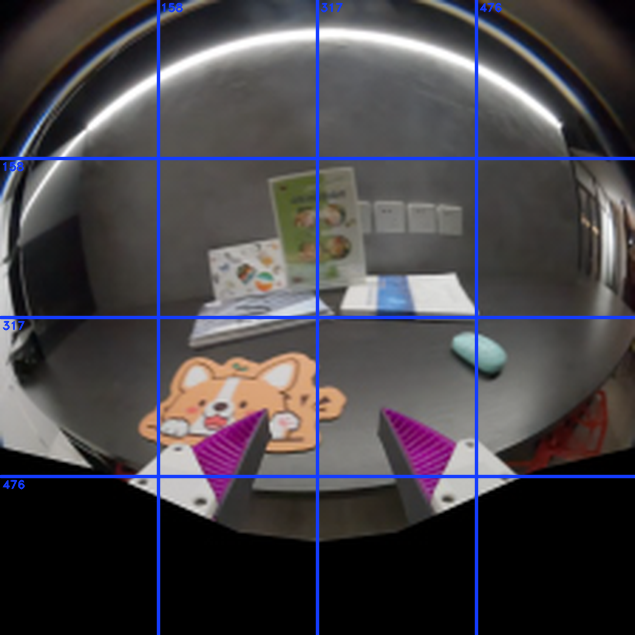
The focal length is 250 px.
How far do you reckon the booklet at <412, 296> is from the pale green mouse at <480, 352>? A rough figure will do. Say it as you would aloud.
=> twenty-five centimetres
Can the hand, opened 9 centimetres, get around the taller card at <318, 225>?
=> no
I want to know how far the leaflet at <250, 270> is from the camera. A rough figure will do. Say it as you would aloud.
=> sixty-eight centimetres
